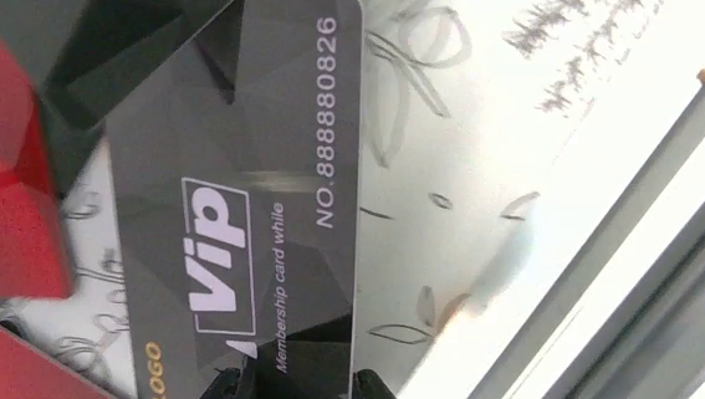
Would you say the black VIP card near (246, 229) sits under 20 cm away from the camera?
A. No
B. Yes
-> B
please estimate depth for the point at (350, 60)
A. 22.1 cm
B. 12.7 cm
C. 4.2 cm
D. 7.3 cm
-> D
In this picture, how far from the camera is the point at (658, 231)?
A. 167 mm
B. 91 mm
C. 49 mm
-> B
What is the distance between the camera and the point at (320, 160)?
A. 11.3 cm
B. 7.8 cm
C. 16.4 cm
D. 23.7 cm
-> B
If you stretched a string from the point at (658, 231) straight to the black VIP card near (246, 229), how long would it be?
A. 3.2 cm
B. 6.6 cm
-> B
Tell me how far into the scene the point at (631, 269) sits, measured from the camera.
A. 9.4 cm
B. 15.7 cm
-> A
